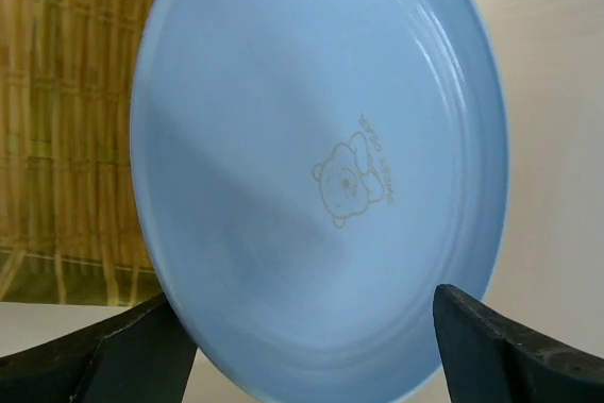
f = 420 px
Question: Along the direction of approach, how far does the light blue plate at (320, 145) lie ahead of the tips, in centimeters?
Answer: About 4.8 centimeters

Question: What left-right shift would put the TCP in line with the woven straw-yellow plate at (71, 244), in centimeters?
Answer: 8.6 centimeters left

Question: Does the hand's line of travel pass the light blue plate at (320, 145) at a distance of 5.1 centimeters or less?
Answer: Yes

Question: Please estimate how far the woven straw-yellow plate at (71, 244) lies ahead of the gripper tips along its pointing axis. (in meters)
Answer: About 0.010 meters

